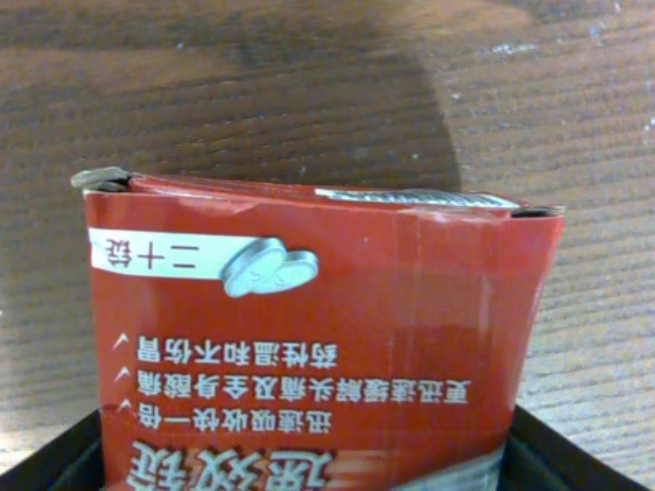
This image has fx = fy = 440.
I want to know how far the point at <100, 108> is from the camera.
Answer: Roughly 3.4 in.
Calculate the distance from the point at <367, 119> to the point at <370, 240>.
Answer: Roughly 1.7 in.
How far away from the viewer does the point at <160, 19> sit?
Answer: Roughly 3.3 in.
